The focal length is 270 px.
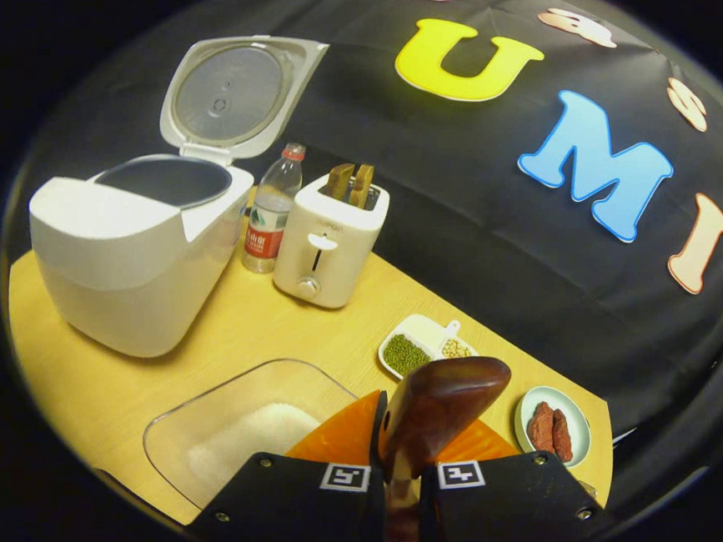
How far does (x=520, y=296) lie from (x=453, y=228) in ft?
0.805

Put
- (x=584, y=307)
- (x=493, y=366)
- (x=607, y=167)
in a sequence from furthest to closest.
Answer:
1. (x=584, y=307)
2. (x=607, y=167)
3. (x=493, y=366)

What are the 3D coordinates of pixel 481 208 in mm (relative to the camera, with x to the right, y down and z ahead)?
(260, -159, 539)

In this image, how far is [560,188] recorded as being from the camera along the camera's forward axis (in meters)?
0.443

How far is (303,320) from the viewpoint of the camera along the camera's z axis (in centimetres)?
36.0

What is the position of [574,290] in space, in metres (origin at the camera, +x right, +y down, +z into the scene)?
(0.496, 0.048, 0.491)

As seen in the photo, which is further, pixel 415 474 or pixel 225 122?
pixel 225 122

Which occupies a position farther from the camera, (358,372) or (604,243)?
(604,243)

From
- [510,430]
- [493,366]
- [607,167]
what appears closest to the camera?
[493,366]

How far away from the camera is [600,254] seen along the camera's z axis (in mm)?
438

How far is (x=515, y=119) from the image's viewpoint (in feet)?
1.414

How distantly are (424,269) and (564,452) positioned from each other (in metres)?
0.541

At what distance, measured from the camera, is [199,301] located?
10.25 inches

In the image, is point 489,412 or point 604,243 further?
point 604,243

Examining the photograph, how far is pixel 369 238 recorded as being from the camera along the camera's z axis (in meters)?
0.328

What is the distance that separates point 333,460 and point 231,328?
0.275 meters

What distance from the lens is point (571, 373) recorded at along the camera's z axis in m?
0.530

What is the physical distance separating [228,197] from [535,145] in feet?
1.923

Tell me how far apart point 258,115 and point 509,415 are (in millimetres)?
615

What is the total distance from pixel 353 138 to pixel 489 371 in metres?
0.675

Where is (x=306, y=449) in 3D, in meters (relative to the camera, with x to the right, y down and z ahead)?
(-0.024, 0.075, 0.079)

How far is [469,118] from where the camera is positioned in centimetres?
47.5

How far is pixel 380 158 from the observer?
23.31 inches
